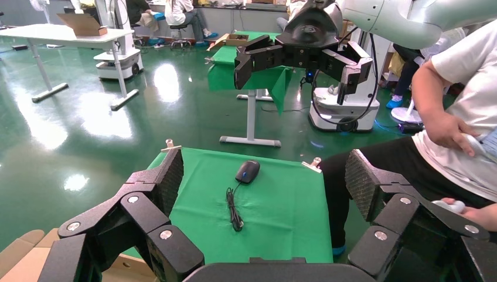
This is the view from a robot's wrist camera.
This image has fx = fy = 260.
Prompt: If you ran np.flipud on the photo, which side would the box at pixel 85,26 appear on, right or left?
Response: left

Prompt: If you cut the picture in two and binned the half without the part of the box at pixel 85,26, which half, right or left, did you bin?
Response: right

